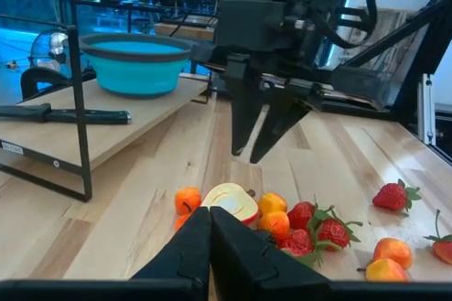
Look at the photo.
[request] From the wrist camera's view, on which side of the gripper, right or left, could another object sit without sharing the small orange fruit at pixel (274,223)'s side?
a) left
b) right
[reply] a
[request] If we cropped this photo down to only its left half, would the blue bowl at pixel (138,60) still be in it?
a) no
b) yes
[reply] b
